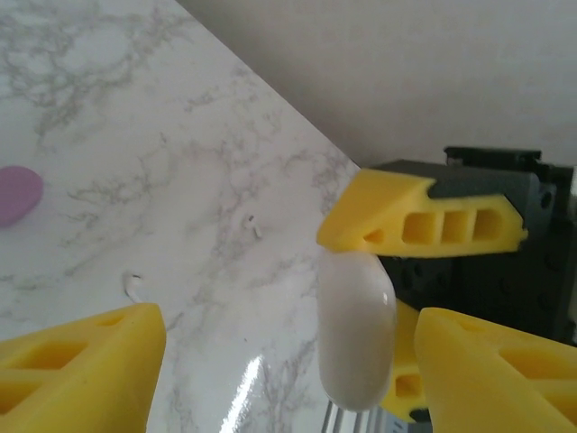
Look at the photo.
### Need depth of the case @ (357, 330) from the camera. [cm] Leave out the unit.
9.0

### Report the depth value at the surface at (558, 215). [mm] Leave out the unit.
123

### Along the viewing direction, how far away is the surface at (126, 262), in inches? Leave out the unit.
14.1

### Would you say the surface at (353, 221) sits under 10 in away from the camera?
yes

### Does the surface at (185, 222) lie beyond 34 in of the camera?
no

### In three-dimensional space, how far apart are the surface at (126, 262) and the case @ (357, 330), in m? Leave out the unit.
0.325

